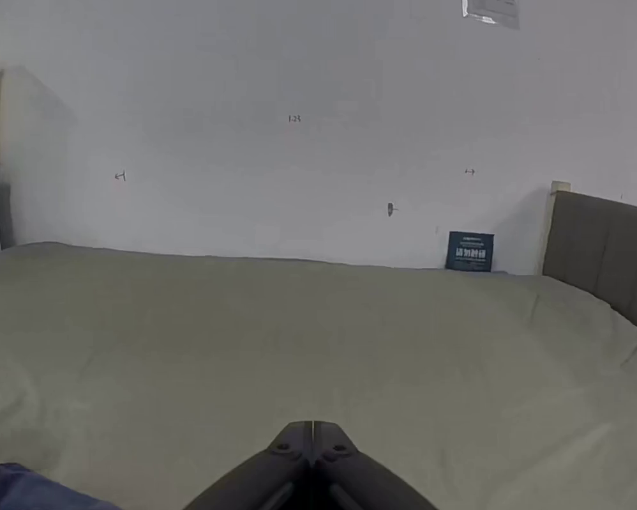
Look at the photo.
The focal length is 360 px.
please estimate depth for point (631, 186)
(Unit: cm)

I'd estimate 114.5 centimeters.

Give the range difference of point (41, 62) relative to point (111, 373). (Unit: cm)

The gap is 60.5 centimeters.

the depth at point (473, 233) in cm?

Its depth is about 122.1 centimeters.

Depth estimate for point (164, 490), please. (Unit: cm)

I'd say 30.0 centimeters.

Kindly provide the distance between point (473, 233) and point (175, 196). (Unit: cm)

About 106.4 centimeters apart.

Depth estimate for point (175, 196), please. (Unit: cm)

Its depth is about 121.3 centimeters.

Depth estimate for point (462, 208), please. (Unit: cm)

It's roughly 120.1 centimeters from the lens.

